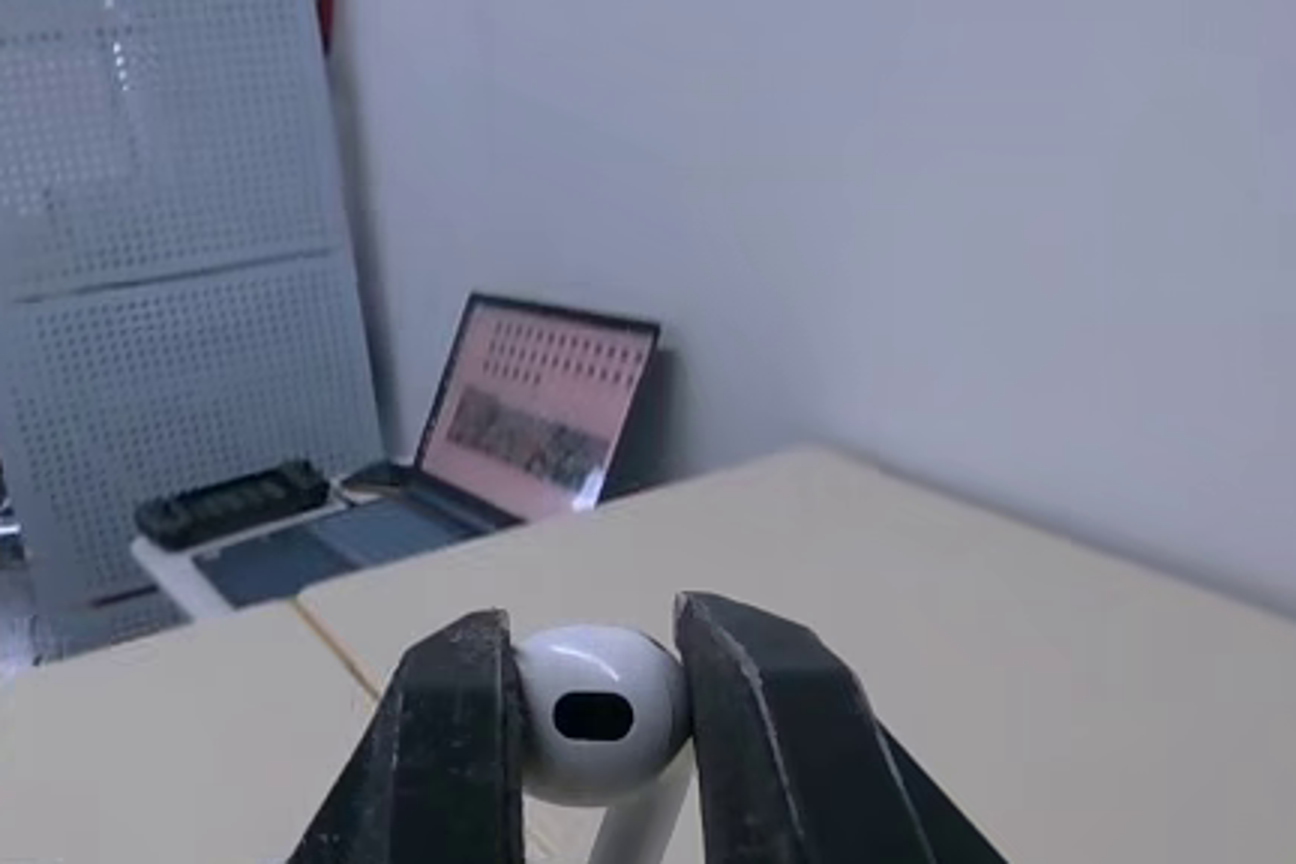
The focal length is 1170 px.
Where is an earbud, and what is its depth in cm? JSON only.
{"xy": [604, 688], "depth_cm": 9.4}
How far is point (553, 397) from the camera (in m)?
1.02
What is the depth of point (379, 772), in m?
0.07
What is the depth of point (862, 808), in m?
0.07
